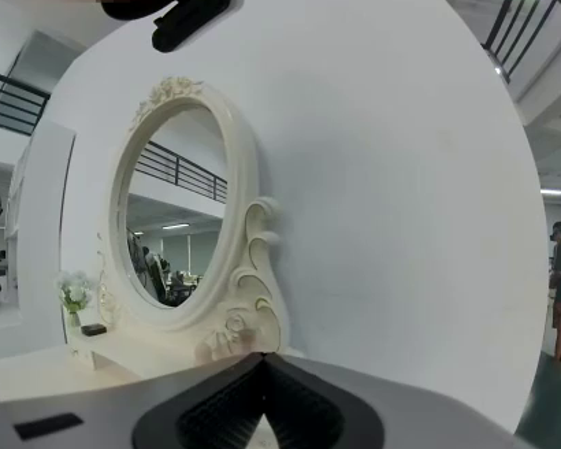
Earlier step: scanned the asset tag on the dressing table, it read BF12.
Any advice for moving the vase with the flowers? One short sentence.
Grip the vase gently and keep it upright so it doesn't tip or spill.
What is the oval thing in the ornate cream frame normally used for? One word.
Reflection
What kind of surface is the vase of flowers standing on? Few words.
A cream-coloured vanity ledge
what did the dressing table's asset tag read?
It read BF12
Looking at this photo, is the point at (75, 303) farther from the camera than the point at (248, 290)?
yes
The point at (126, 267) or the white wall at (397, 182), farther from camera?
That's the point at (126, 267).
